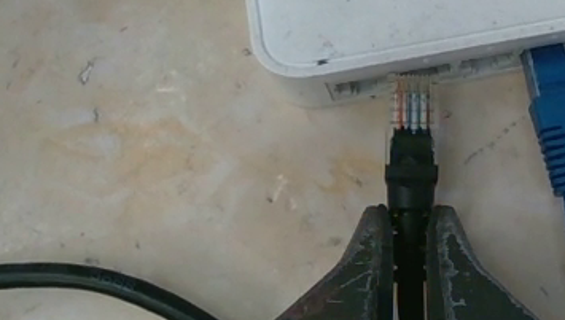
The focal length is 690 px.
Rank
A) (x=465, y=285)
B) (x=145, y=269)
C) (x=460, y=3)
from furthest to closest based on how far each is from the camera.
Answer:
(x=145, y=269) > (x=460, y=3) > (x=465, y=285)

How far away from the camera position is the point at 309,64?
149 millimetres

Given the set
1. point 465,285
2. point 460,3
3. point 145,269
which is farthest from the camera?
point 145,269

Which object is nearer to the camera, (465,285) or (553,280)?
(465,285)

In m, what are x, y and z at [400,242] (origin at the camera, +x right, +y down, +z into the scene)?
(0.022, 0.016, 0.130)

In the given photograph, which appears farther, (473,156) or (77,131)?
(77,131)

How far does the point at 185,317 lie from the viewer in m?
0.159

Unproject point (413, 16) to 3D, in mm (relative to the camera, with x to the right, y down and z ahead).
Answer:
(28, -31, 146)

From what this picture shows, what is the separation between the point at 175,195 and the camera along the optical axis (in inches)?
6.75

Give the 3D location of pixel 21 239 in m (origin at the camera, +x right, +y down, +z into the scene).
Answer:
(-0.059, 0.018, 0.177)

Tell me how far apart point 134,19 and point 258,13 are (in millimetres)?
44

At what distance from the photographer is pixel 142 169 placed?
6.89 inches

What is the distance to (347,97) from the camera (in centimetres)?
16.4

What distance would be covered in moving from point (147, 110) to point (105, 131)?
1.1 centimetres

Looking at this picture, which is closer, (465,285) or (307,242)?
(465,285)

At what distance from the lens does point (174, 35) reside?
7.16 inches

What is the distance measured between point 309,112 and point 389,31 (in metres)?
0.032

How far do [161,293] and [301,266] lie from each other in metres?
0.031

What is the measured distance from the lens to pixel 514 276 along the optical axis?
150 mm

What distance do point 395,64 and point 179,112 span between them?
0.057 meters

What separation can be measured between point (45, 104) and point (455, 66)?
10.1cm

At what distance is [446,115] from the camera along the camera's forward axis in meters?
0.162

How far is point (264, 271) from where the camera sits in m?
0.163
